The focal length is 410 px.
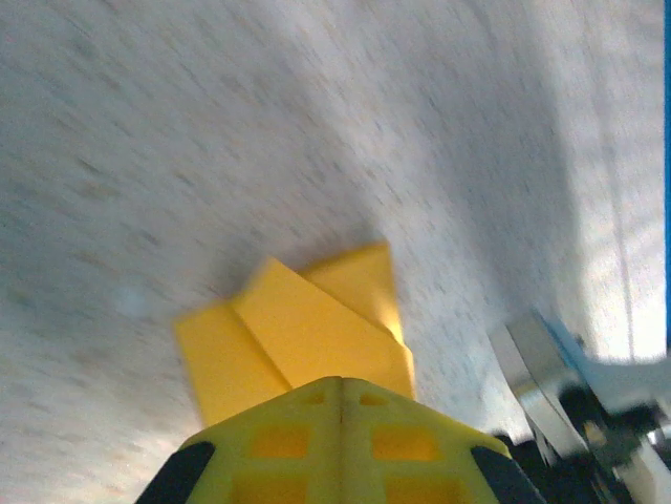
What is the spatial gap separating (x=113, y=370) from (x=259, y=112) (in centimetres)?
9.5

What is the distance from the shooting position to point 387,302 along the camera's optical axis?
0.176 meters

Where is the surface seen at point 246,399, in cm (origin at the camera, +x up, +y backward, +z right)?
(-5.1, -14.1, -3.1)

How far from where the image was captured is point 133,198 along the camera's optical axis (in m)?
0.119

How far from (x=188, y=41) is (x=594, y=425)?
7.16 inches

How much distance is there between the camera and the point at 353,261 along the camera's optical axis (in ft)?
0.529

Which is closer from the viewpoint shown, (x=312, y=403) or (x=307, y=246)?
(x=312, y=403)

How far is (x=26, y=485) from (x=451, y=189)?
0.675ft

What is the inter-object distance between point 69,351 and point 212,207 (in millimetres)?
58

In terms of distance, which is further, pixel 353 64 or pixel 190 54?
pixel 353 64

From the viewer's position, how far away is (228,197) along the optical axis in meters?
0.138

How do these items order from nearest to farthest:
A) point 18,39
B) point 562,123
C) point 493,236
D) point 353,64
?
point 18,39
point 353,64
point 493,236
point 562,123

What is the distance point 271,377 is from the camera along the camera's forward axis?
0.146 meters

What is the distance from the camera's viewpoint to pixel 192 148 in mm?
129

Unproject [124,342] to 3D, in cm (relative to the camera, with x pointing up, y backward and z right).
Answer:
(-2.7, -11.8, -6.2)

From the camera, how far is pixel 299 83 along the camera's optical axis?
0.155 m

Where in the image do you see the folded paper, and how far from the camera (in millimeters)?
(304, 336), 147 millimeters

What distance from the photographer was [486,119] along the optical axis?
0.241 metres
